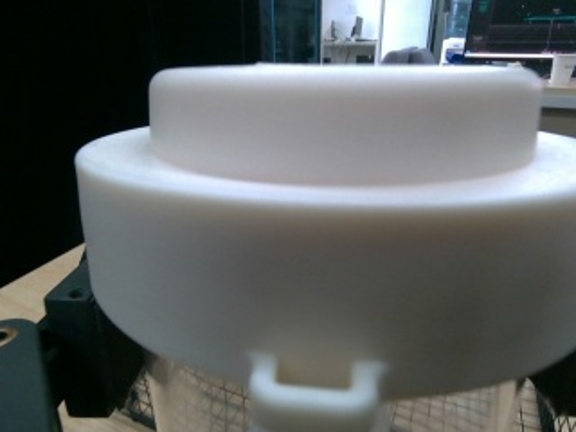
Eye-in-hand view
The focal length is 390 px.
Question: The white lid near x=355, y=243 is how far from the camera? No need to be exact.
Answer: 4 cm.

Question: How far is the spot at pixel x=143, y=18 from me, looking through this camera? No need to be exact.
Answer: 137 cm.

Question: the depth at the spot at pixel x=506, y=270? No need to be exact.
Answer: 5 cm.

Question: How much larger is the depth of the spot at pixel x=162, y=20 than that of the spot at pixel x=2, y=260? No need to be exact.
Answer: 26 cm.

Question: Need depth of the spot at pixel x=323, y=222 from the camera. No need to be exact.
Answer: 4 cm.

